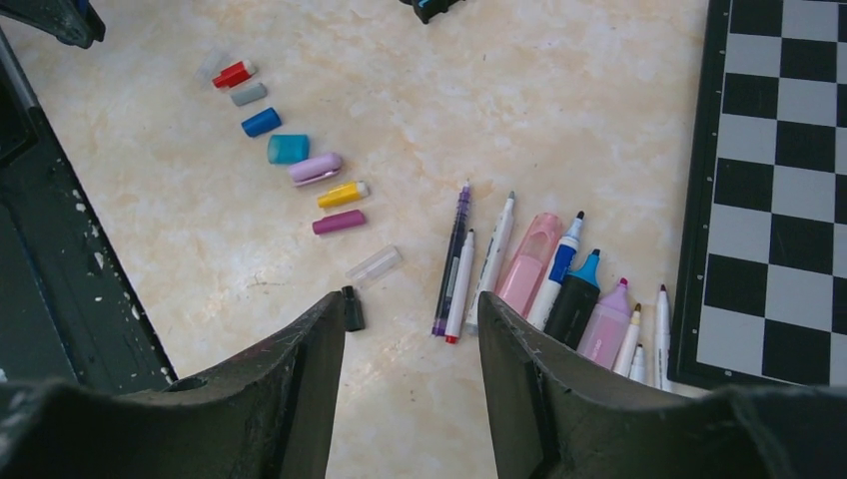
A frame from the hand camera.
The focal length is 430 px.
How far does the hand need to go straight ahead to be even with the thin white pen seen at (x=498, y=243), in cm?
12.3 cm
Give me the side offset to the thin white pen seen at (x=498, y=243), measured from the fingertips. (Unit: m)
right 0.059 m
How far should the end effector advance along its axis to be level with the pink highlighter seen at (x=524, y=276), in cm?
9.7 cm
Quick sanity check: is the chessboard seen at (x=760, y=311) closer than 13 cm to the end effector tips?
nope
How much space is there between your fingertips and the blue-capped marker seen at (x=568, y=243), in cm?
19.1 cm
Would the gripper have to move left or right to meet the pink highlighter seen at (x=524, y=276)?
right
